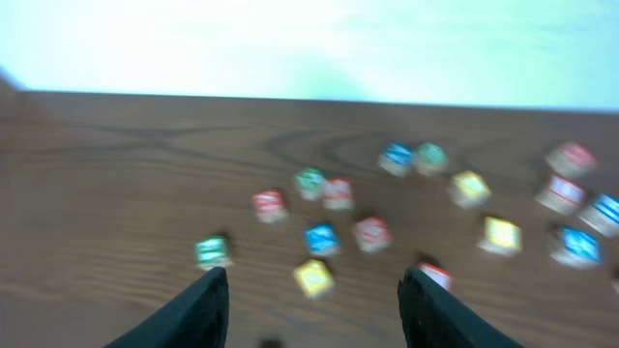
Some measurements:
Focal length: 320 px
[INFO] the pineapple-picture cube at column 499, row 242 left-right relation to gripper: Right.
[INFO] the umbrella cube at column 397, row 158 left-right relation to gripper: Right.
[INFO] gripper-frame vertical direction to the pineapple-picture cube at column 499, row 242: Down.
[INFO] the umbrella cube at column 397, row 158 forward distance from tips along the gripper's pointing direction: 33 cm.
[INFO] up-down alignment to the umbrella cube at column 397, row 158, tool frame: 10 cm down.
